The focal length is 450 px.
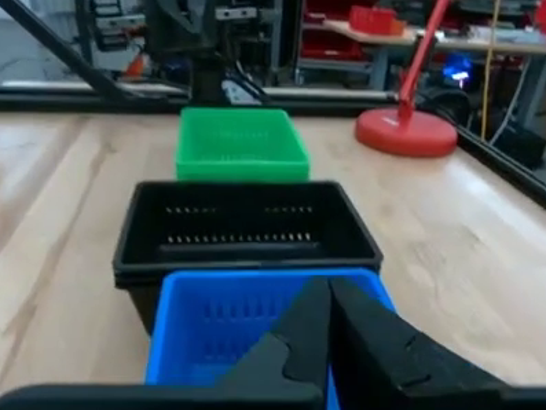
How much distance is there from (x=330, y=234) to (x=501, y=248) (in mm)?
178

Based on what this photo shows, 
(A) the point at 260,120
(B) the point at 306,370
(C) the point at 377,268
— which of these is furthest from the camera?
(A) the point at 260,120

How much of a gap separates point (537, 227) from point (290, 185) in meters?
0.273

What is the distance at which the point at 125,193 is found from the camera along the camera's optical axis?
17.78 inches

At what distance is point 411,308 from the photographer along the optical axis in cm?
32.2

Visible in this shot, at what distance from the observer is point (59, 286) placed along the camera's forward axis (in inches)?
12.62

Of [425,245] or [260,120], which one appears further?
[260,120]

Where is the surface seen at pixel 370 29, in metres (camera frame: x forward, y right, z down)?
(2.351, 0.516, -0.924)

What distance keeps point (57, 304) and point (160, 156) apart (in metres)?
0.269

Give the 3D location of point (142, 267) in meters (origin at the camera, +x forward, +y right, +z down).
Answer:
(0.239, -0.070, 0.034)

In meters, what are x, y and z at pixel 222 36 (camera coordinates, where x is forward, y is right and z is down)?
(0.516, -0.058, -0.193)

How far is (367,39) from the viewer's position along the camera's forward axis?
89.54 inches

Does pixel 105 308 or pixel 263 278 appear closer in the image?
pixel 263 278

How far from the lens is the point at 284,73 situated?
14.447ft

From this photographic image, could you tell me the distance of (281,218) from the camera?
35.0 cm

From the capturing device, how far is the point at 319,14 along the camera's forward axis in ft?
12.549

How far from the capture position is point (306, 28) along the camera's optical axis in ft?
12.868

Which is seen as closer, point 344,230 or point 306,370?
point 306,370

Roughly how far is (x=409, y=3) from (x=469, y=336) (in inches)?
127.76

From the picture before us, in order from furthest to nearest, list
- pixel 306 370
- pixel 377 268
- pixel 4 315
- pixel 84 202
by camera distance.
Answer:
1. pixel 84 202
2. pixel 4 315
3. pixel 377 268
4. pixel 306 370

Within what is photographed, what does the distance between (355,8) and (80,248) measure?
233.5 cm

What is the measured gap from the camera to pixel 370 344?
0.068 metres

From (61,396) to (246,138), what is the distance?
0.466 m
